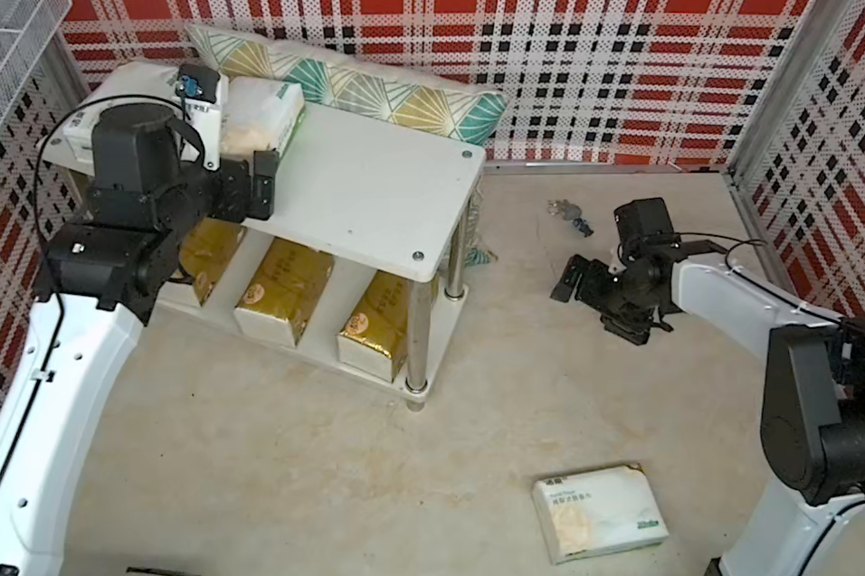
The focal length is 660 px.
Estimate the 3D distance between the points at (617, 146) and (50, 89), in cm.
100.7
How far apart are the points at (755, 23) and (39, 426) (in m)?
1.110
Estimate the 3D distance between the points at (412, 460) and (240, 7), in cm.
72.1
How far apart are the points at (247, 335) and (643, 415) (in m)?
0.562
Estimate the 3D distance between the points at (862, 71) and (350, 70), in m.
0.744
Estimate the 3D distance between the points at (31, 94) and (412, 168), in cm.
66.6
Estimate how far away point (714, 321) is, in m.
0.646
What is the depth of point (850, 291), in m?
0.988
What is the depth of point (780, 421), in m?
0.525
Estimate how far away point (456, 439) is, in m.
0.913
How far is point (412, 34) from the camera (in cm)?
107.6
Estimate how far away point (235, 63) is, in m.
0.851
